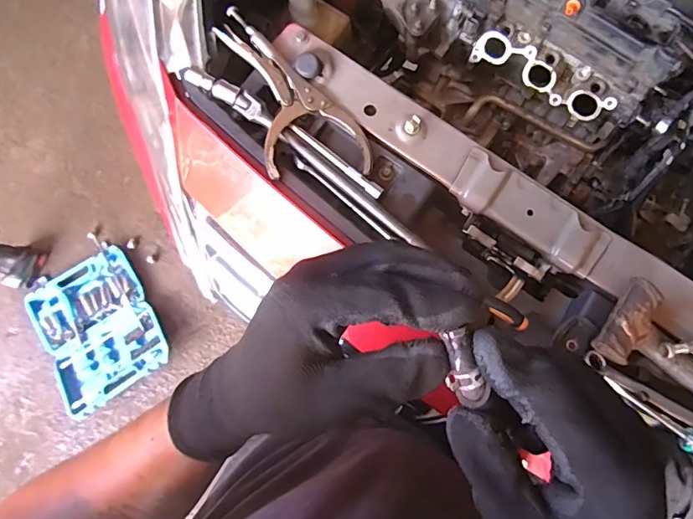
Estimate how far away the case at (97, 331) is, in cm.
130.7
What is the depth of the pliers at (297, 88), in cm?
57.2
